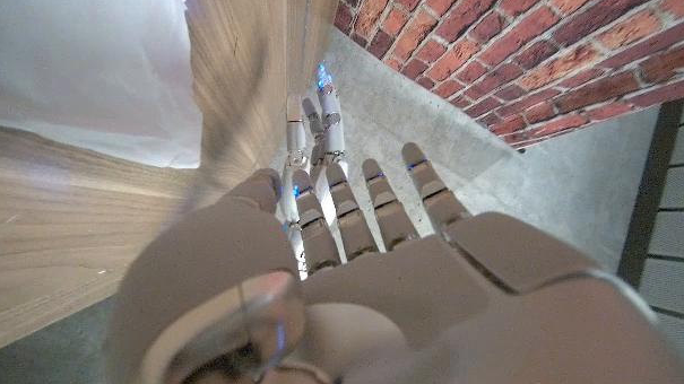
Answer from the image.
### What is the distance between the camera and the white sheet near (83, 67)? Use centimetres. Return JSON.
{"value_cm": 12.7}

### Check which of point (266, 113) and point (571, 220) is farther from the camera. Return JSON.
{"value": "point (571, 220)"}

### Which is the more distant of point (173, 49) and point (623, 263)? Return JSON.
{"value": "point (623, 263)"}

